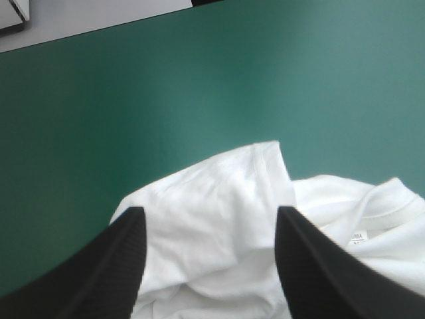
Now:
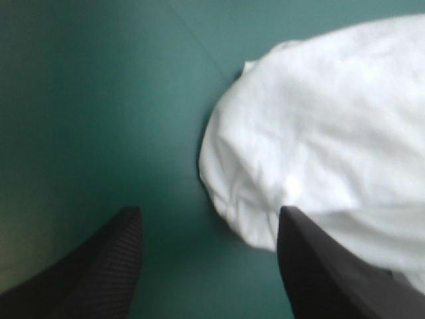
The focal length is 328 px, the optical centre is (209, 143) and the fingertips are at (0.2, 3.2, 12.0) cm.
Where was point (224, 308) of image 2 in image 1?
out of view
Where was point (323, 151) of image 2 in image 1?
[159, 247]
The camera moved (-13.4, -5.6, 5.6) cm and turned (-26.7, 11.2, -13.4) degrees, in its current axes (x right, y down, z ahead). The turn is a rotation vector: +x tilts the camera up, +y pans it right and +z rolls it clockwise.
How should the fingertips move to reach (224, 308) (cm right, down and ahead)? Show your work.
Same point in image 1: out of view, so can't triangulate
Depth by eye ~ 16.8 cm
Right of the camera = (x - centre x) * depth / focal length = (224 - 209) * 16.8 / 328 = 0.8 cm
Down from the camera = (y - centre y) * depth / focal length = (308 - 143) * 16.8 / 328 = 8.5 cm
Offset = (right, down, depth) - fingertips = (0.8, 8.5, 16.8) - (0.2, 3.2, 12.0) = (0.6, 5.3, 4.8) cm
Between the fingers? no
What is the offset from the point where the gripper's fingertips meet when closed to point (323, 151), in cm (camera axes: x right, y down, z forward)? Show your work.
Same point in image 1: (159, 247)
Lens distortion: small
With the camera's turn undone = (159, 247) rotated by (26.7, -11.2, 13.4) degrees = (87, 70)
Shift in x = 87 - 323 = -236 px
Pixels from centre = 87 - 209 = -122 px
Depth = (focal length * move right - pixels from centre * move ahead) / shift = (328 * (-13.4) - (-122) * 5.6) / (-236) = (-4395.2 - (-683.2)) / (-236) = -3712 / (-236) = 15.7 cm
Right of the camera = (x - centre x) * depth / focal length = (323 - 209) * 15.7 / 328 = 5.5 cm
Down from the camera = (y - centre y) * depth / focal length = (151 - 143) * 15.7 / 328 = 0.4 cm
Offset = (right, down, depth) - fingertips = (5.5, 0.4, 15.7) - (0.2, 3.2, 12.0) = (5.3, -2.8, 3.7) cm
Between the fingers? no
